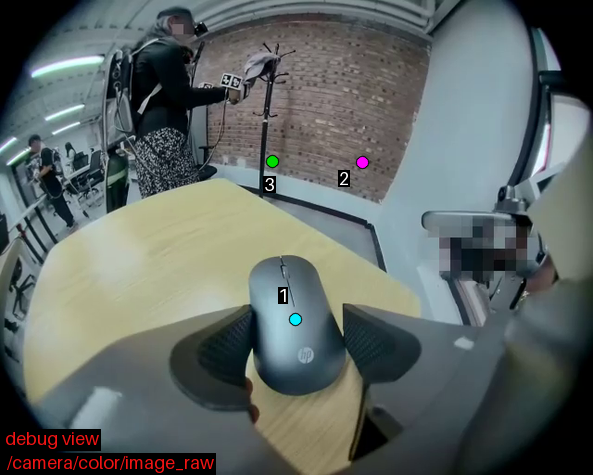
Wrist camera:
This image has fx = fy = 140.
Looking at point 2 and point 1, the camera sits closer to point 1.
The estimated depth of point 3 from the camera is 1.71 meters.
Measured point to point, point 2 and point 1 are 1.82 meters apart.
